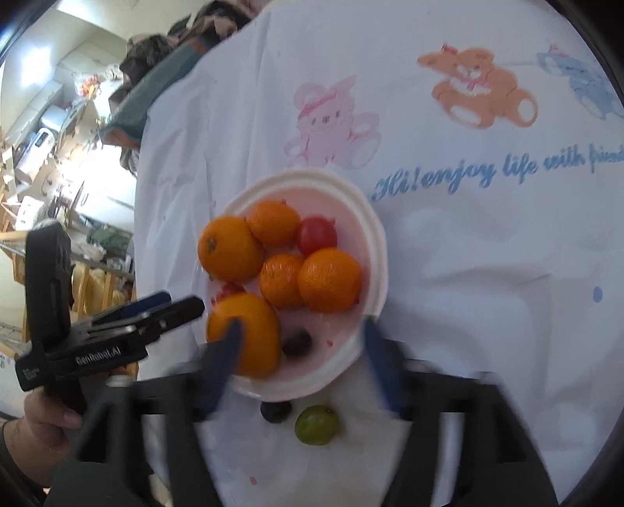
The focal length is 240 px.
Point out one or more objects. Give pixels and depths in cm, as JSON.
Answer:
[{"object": "dark fruit", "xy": [276, 412], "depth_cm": 16.1}, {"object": "green fruit", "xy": [317, 424], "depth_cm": 13.4}, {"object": "dark plum", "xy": [297, 343], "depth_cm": 17.3}, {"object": "white plate", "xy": [374, 250], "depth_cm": 15.1}]

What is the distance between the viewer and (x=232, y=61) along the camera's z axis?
0.393 meters

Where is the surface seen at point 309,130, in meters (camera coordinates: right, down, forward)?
(0.007, -0.144, 0.241)

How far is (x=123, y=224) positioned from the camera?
1.904 metres

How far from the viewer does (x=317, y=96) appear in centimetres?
24.7

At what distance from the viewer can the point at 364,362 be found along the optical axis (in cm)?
14.9

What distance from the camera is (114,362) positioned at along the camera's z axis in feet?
0.326

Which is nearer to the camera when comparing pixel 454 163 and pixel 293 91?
pixel 454 163

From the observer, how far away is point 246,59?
0.361m

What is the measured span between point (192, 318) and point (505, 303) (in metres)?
0.211

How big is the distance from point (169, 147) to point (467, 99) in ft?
1.498

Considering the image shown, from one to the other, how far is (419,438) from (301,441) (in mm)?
120

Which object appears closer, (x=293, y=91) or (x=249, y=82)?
(x=293, y=91)

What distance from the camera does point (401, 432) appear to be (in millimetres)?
115

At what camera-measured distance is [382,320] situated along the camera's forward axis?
0.492ft

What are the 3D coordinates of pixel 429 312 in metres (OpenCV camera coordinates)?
(0.079, 0.033, 0.131)

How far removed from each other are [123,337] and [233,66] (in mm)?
544

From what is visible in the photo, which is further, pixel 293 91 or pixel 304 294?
pixel 293 91
